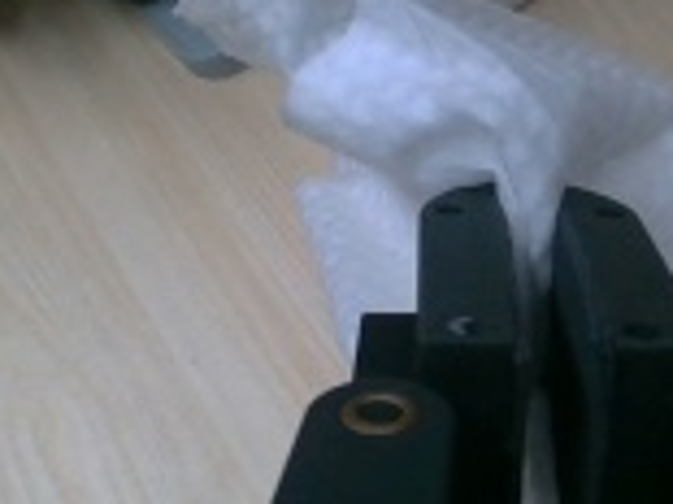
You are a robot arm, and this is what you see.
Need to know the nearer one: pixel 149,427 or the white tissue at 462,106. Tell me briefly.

The white tissue at 462,106 is closer.

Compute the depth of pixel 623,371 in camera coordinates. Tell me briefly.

Its depth is about 2.9 inches.

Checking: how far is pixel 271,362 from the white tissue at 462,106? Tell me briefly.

The distance is about 5.2 inches.

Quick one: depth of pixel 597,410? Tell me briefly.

Somewhere near 3.0 inches.

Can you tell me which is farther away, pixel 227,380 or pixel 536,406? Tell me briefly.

It's pixel 227,380.

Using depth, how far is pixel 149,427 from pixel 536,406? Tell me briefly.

About 6.3 inches apart.

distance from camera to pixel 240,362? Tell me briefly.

That's 9.4 inches.

